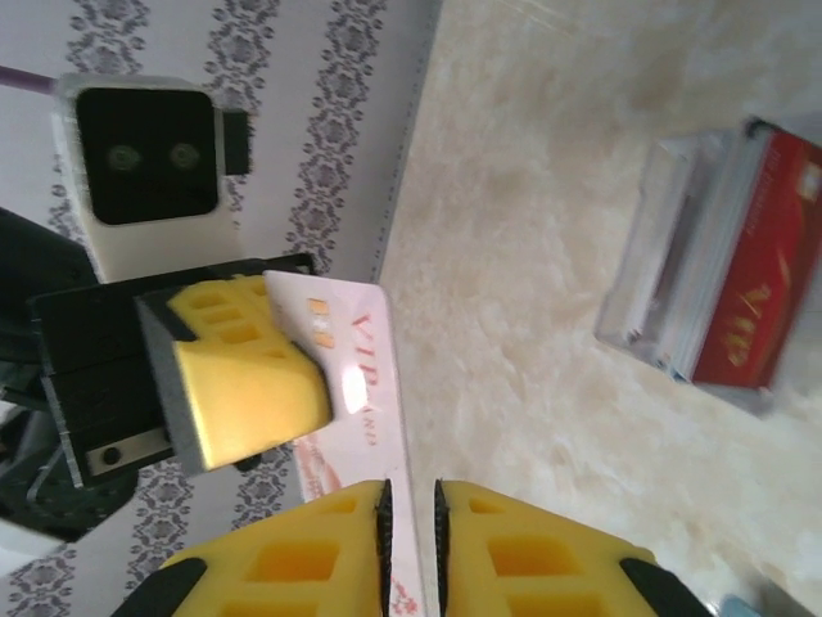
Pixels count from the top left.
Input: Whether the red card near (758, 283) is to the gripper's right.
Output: yes
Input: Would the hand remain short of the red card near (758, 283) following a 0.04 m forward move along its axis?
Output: yes
